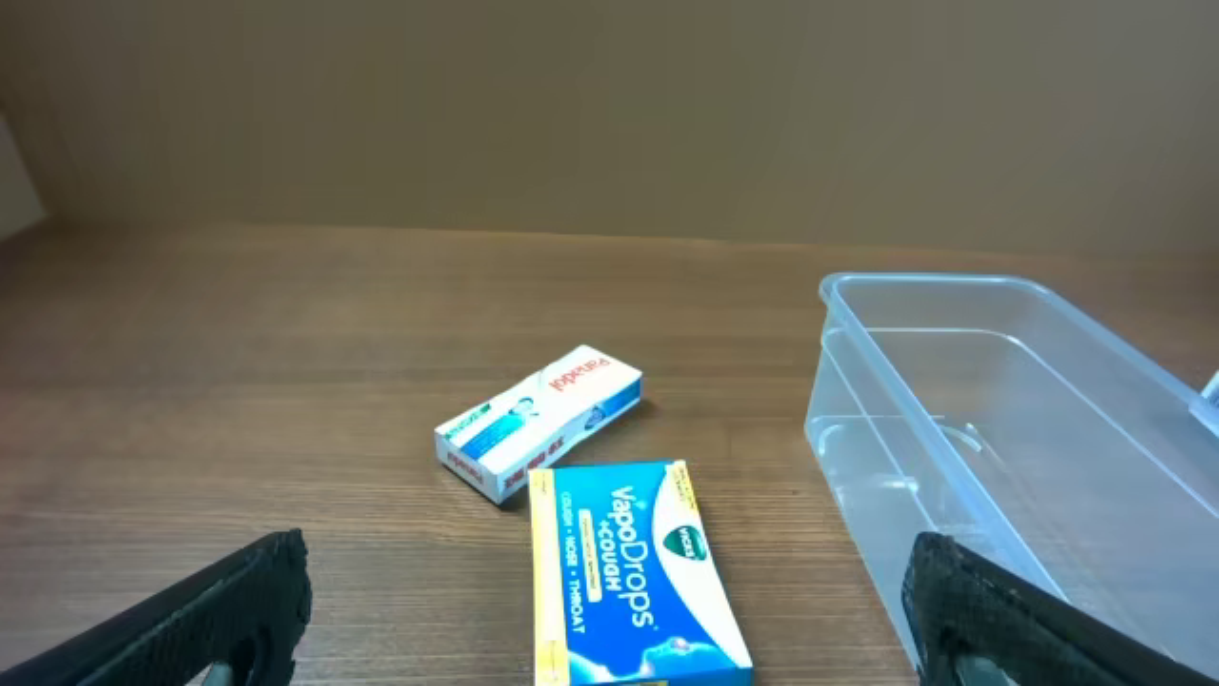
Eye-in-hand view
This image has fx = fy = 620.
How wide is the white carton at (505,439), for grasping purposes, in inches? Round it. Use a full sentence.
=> The breadth of the white carton at (505,439) is about 2 inches.
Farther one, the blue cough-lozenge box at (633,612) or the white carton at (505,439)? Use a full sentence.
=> Out of the blue cough-lozenge box at (633,612) and the white carton at (505,439), the one further from the camera is the white carton.
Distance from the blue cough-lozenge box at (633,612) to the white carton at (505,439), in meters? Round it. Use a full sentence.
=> distance from the white carton at (505,439) to the blue cough-lozenge box at (633,612) is roughly 0.12 meters
